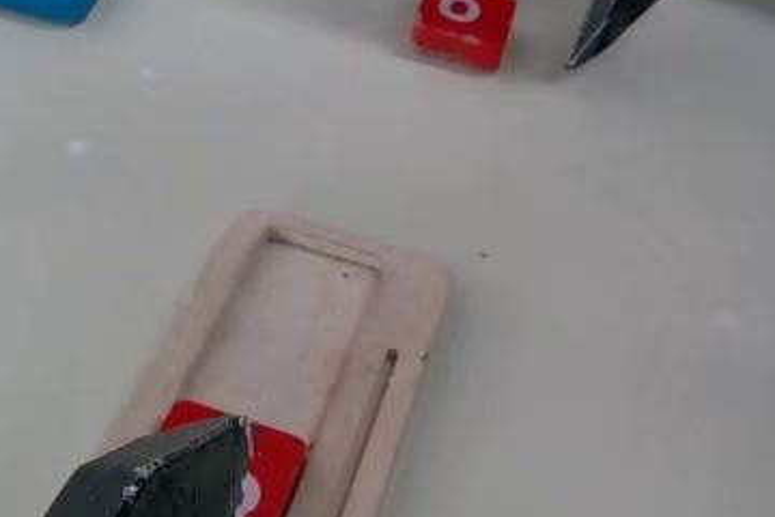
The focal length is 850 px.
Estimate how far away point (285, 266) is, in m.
0.21
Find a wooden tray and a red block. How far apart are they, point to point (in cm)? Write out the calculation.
Wooden tray: at (304, 330), depth ~ 20.4 cm
Red block: at (461, 26), depth ~ 26.9 cm
Gap in the image plane ~ 10.8 cm
Depth gap = 26.9 - 20.4 = 6.5 cm
Total distance = sqrt(gap in the image plane**2 + depth gap**2) = sqrt(10.8**2 + 6.5**2) = 12.6 cm
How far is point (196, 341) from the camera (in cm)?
19.7
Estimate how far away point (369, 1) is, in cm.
28.0
